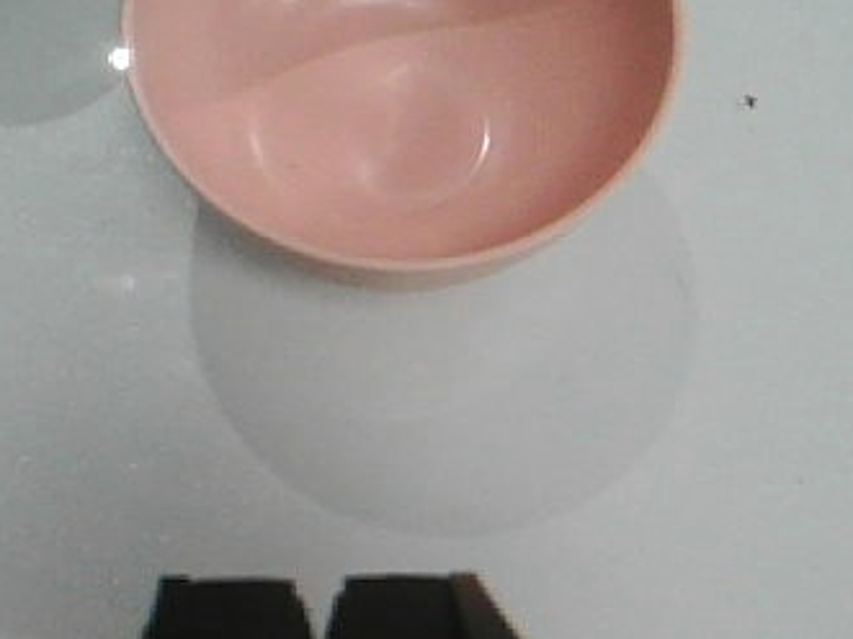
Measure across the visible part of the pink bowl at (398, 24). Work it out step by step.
Real size ≈ 13.3 cm
Edges: (124, 33), (676, 33)
Size in the image = 676 − 124 = 552 px
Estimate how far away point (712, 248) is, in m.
0.34
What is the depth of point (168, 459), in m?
0.33
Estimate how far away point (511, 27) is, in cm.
34.3
